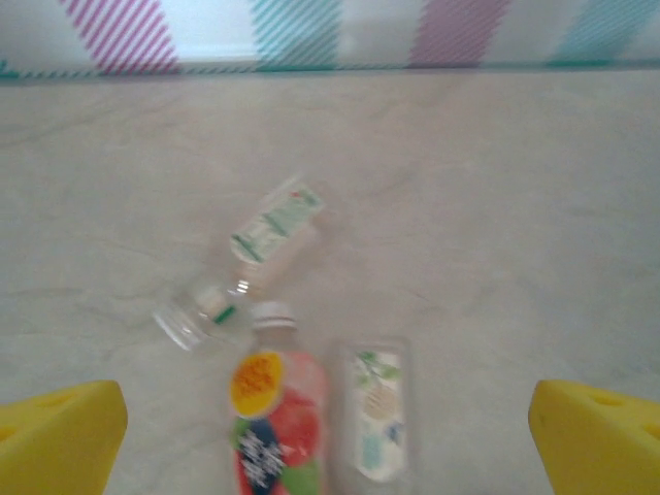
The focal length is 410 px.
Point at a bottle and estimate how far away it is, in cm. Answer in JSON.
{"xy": [278, 389], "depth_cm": 25.4}
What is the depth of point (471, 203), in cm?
39.1
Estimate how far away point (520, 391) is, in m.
0.326
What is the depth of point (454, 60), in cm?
47.6
